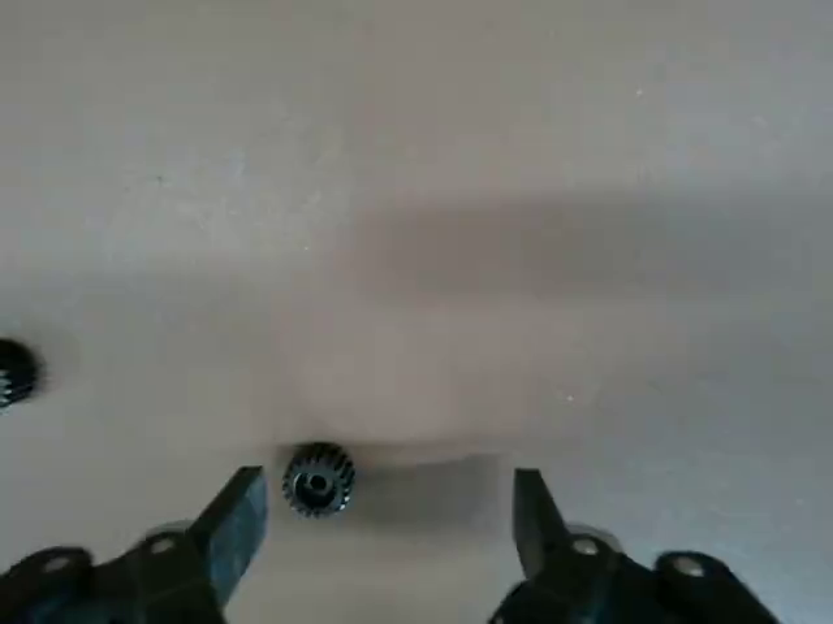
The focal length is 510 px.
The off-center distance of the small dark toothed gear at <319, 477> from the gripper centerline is 2.4 centimetres left.
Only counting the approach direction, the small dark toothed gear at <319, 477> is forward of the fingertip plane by 0.6 centimetres.
